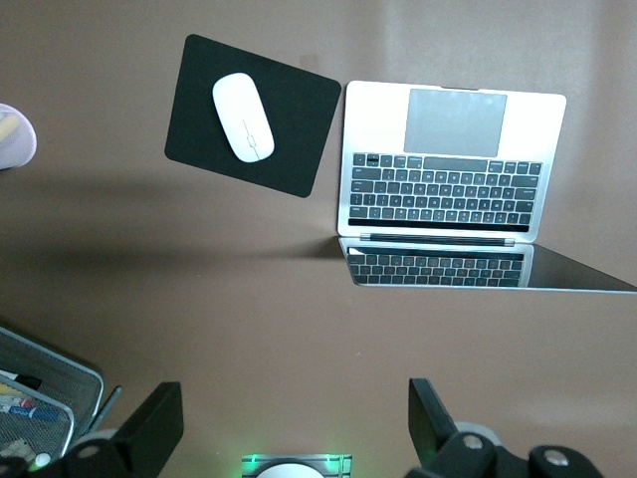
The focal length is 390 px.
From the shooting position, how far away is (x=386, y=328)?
61.8 centimetres

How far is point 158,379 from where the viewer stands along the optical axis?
0.624m

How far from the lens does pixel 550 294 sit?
61.6cm

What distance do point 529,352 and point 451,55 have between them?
487 mm

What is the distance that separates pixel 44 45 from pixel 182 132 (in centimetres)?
19.1

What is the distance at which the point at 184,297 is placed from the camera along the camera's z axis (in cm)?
58.4

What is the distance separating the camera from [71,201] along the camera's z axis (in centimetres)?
53.4

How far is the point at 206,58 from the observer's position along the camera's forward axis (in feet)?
1.606

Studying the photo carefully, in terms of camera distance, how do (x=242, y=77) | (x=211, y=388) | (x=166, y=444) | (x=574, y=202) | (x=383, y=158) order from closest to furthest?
(x=166, y=444) → (x=242, y=77) → (x=383, y=158) → (x=574, y=202) → (x=211, y=388)

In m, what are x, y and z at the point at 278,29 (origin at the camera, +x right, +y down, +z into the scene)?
(-0.055, -0.270, 0.485)

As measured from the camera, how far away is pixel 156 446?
127 millimetres

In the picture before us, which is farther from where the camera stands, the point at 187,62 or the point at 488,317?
the point at 488,317

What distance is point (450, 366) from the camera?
646mm

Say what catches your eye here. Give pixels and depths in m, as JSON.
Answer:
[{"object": "laptop", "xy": [448, 189], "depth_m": 0.551}]

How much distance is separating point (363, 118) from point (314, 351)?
36.5 cm

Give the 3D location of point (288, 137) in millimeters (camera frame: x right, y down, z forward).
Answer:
(-45, -143, 524)

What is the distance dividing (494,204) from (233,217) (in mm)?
379

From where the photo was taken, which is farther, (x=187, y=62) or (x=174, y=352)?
(x=174, y=352)
